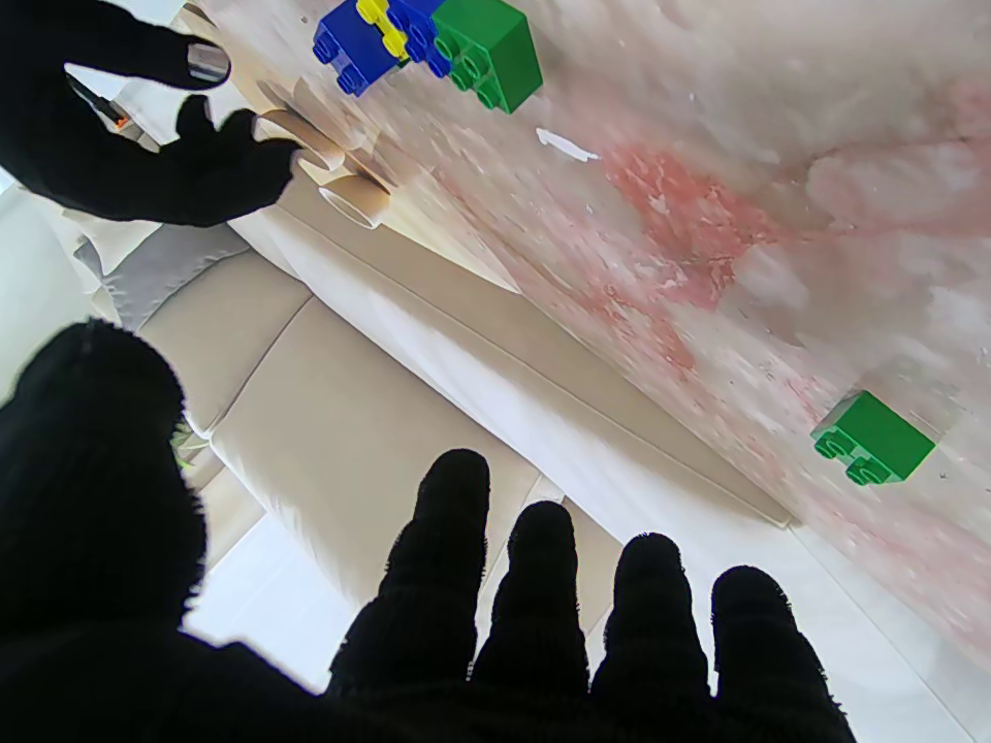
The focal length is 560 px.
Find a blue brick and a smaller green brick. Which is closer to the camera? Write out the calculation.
Blue brick: at (349, 42), depth ~ 26.0 cm
Smaller green brick: at (862, 434), depth ~ 21.9 cm
Comparison: 21.9 < 26.0
Closer to the camera: smaller green brick
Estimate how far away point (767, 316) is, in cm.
23.5
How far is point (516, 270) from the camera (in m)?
0.515
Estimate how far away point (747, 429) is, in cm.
38.6
